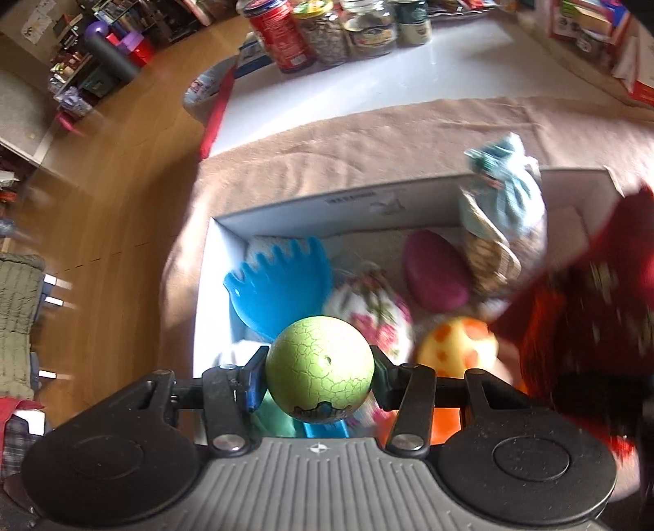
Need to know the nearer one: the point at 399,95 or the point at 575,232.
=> the point at 575,232
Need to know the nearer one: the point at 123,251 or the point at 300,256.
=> the point at 300,256
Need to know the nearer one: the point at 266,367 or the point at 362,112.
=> the point at 266,367
